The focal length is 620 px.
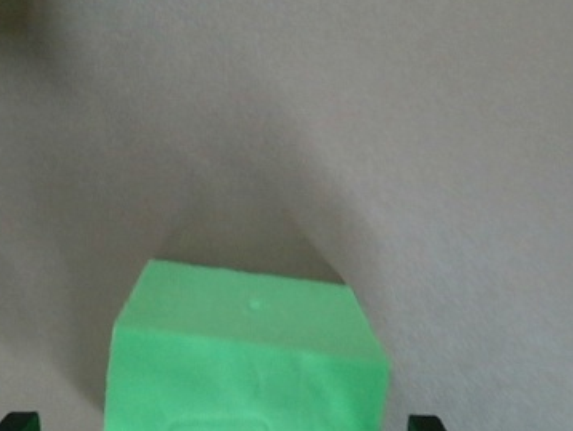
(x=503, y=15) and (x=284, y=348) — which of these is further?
(x=503, y=15)

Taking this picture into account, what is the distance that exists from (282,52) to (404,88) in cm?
3.7

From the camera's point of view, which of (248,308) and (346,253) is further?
(346,253)

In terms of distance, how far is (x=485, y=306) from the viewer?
0.645ft

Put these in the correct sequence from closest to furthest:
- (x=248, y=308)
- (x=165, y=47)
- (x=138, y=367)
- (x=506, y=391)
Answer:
(x=138, y=367) → (x=248, y=308) → (x=165, y=47) → (x=506, y=391)

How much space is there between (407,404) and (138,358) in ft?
0.342

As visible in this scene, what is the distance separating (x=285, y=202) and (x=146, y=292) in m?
0.052

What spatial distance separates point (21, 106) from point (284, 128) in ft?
0.250

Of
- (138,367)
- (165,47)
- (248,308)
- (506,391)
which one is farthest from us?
(506,391)

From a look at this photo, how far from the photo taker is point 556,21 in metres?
0.182

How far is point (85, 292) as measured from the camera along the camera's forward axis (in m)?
0.187

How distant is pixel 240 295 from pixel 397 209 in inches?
2.24

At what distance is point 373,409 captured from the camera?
13.5cm

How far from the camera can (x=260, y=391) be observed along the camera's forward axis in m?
0.133

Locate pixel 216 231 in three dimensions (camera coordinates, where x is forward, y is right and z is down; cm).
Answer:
(18.6, -2.1, 0.5)

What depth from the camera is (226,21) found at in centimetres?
17.6

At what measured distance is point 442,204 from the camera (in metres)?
0.190

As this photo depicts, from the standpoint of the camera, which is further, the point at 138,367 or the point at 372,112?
the point at 372,112

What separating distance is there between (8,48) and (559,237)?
173 millimetres

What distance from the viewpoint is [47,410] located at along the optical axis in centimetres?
19.3

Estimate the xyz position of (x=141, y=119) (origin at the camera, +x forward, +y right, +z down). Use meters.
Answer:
(0.179, -0.042, -0.028)

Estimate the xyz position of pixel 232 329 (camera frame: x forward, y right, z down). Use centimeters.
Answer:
(13.9, -1.2, 2.5)

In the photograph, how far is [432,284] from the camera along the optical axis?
19.4 cm
